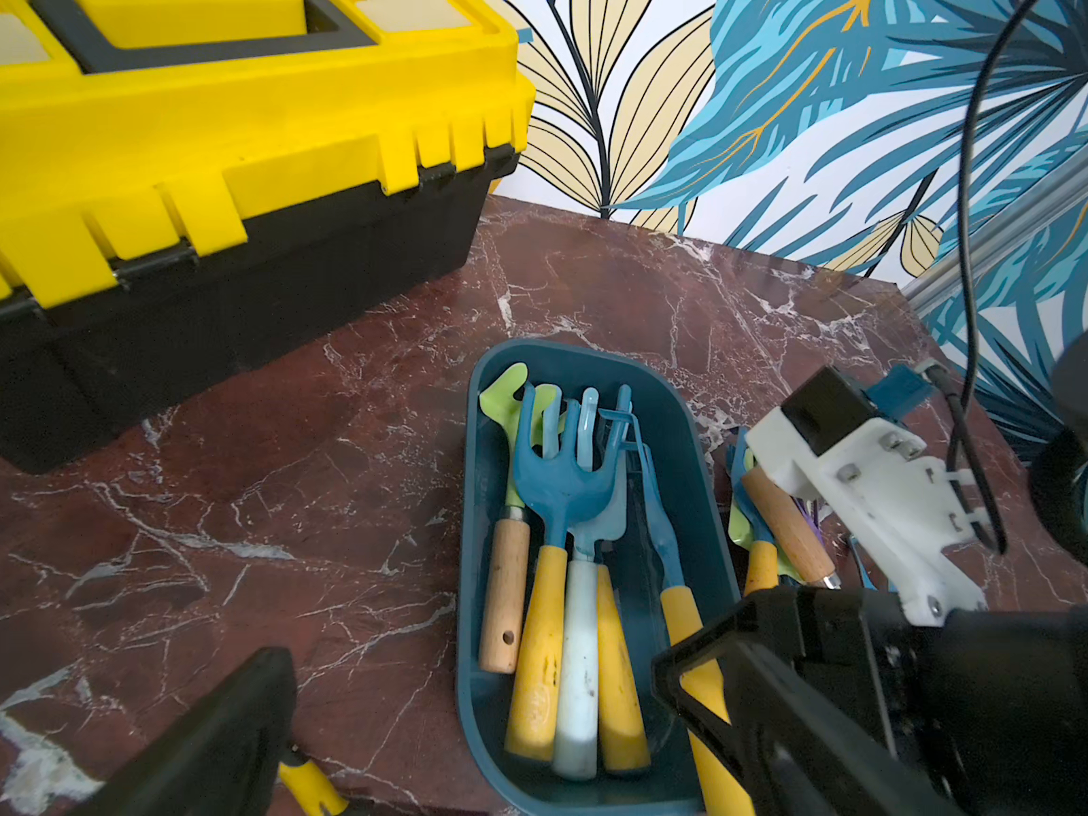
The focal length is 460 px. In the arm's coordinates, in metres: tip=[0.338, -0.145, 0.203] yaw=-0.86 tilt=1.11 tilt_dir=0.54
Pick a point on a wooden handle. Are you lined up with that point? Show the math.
Wooden handle: pixel (506, 579)
Spot straight below the gripper: (390, 716)
Gap right in the picture ≈ 0.055 m
Gap up in the picture ≈ 0.064 m
Picture right, in the arm's axes = (cos(yaw), sin(yaw)) = (cos(-0.86), sin(-0.86)) = (0.652, -0.758)
Picture up, in the arm's axes = (-sin(yaw), cos(yaw)) = (0.758, 0.652)
Move = gap right × picture right + gap up × picture up = 0.055 × (0.652, -0.758) + 0.064 × (0.758, 0.652) = (0.084, 0.000) m
New position = tip + move = (0.338, -0.145) + (0.084, 0.000) = (0.422, -0.145) m
Distance to move = √(0.084² + 0.000²) = 0.084 m
Lined up (within 0.02 m)? 0.084 ≥ 0.02, so no
